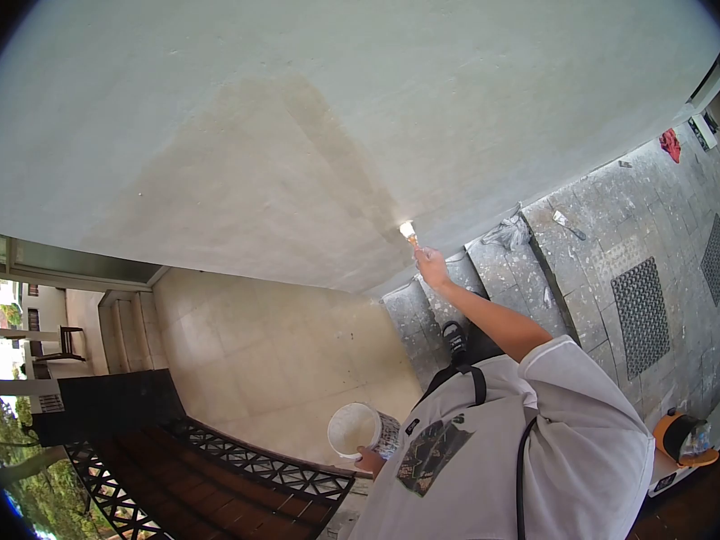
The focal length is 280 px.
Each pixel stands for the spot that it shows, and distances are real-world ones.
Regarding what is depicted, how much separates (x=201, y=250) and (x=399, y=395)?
1841mm

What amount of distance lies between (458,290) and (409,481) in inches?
14.01

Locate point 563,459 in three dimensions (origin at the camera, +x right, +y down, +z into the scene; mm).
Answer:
(163, 154, 136)

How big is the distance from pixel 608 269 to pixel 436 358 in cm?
114.9

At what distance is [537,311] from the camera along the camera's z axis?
1160 millimetres

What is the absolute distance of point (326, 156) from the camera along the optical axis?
0.337 meters

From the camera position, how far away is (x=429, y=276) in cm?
56.3

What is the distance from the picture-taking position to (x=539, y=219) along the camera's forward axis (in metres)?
1.078

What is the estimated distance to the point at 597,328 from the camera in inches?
36.98

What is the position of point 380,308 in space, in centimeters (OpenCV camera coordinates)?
(13.8, 27.0, 190.9)

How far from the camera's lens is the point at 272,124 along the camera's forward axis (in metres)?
0.249

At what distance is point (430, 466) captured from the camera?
26.9cm

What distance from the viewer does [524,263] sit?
1201 mm

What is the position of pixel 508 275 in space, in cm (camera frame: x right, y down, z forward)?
(73.7, 2.9, 123.3)

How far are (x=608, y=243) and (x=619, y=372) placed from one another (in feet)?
2.178

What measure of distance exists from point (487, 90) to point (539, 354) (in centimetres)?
36.4

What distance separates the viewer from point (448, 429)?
13.34 inches
